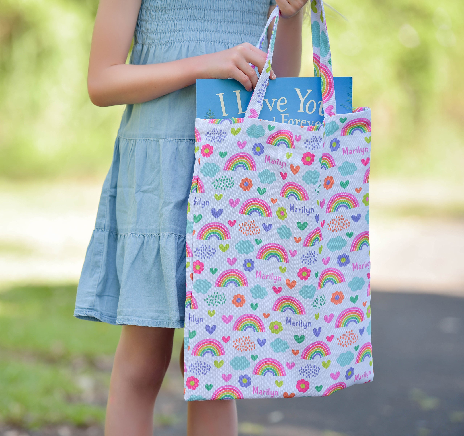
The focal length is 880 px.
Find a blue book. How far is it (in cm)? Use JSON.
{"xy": [276, 99], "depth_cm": 147.7}
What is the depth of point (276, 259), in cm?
146.1
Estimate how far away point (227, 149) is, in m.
1.442
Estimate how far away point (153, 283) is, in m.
1.513
